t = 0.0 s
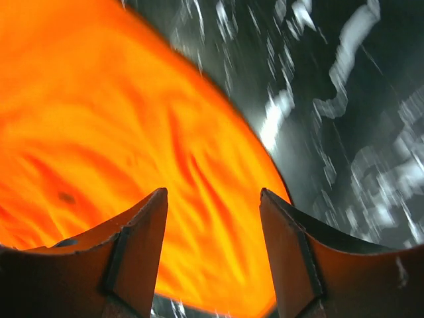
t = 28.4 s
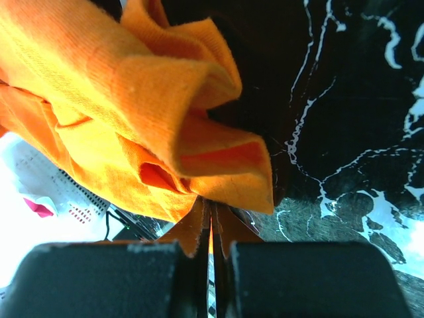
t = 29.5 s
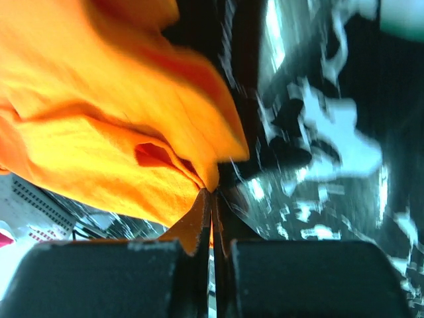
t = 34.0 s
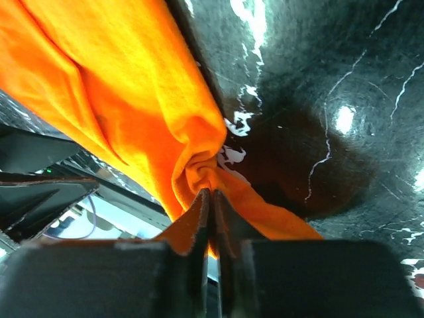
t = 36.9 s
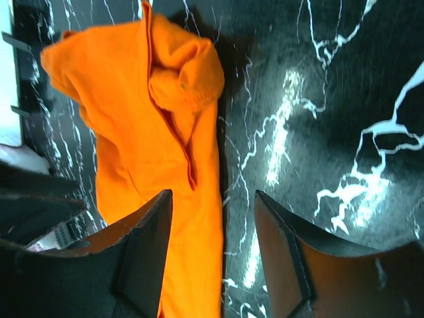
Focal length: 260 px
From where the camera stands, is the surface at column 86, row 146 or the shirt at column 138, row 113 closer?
The shirt at column 138, row 113.
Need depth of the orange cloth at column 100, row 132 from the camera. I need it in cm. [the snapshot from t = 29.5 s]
14.2 centimeters.
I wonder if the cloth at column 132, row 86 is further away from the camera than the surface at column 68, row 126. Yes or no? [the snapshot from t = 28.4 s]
No.
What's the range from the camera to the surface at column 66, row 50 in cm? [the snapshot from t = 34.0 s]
15.0 centimeters.
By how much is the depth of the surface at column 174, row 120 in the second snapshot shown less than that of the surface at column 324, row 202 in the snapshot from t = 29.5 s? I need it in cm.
4.6 centimeters.
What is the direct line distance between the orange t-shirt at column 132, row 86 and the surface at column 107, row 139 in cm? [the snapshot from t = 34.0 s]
4.7 centimeters.
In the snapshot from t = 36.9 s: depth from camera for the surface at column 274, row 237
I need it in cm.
9.8 centimeters.
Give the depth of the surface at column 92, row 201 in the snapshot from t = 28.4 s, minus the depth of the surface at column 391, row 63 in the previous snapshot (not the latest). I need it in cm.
61.3 centimeters.
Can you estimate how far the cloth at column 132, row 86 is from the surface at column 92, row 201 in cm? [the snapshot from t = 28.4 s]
70.9 centimeters.
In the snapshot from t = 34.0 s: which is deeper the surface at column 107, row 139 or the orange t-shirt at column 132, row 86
The surface at column 107, row 139.
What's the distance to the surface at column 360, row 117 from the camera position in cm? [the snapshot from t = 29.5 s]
7.6 centimeters.
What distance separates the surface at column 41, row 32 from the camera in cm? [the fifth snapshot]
34.4 centimeters.
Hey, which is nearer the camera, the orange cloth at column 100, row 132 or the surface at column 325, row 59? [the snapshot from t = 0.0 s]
The surface at column 325, row 59.
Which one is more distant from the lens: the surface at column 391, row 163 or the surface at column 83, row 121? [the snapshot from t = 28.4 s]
The surface at column 83, row 121.
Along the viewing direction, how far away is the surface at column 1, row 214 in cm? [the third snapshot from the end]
54.1 centimeters.
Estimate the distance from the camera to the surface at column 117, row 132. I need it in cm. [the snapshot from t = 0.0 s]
25.3 centimeters.
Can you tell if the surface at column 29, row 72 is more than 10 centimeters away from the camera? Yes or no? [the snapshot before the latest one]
Yes.
